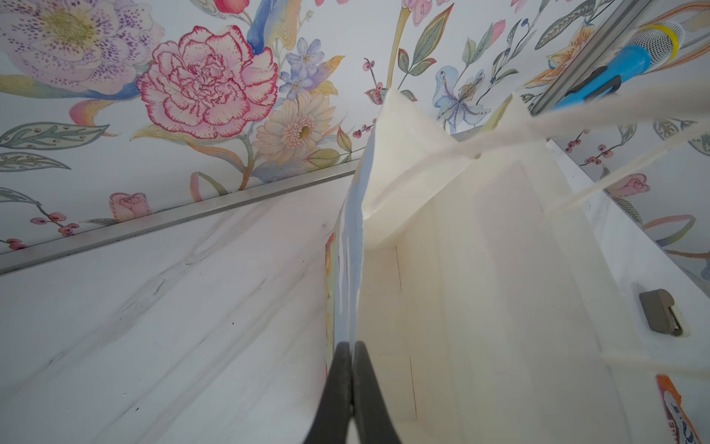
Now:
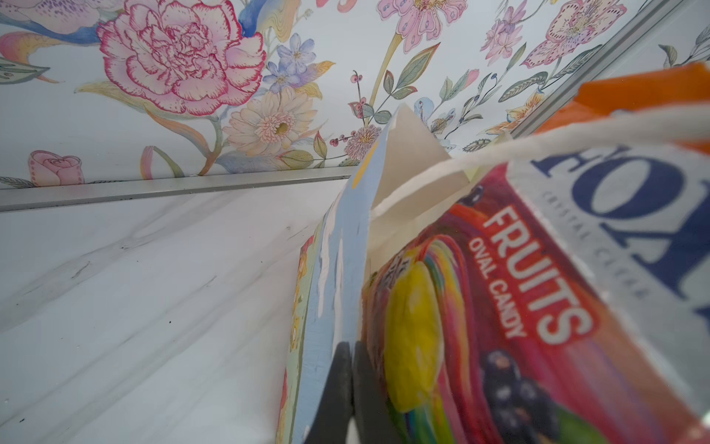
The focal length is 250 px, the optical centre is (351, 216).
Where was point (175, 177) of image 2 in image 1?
[220, 195]
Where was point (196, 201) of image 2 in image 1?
[239, 214]
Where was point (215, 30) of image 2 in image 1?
[228, 56]
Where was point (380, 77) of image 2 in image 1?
[394, 57]
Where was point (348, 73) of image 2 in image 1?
[360, 62]
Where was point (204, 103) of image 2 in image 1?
[232, 124]
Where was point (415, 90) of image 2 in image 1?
[434, 61]
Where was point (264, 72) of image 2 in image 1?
[279, 83]
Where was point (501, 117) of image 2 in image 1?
[542, 65]
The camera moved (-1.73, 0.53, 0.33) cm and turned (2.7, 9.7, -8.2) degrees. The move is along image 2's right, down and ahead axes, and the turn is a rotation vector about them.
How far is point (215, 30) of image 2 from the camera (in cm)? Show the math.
In image 1: (228, 56)
Lens distortion: small, but non-square pixels can throw off triangulation
Depth ≈ 26.6 cm
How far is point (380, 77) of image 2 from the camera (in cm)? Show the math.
In image 1: (394, 57)
Lens distortion: small, but non-square pixels can throw off triangulation
Depth ≈ 40.2 cm
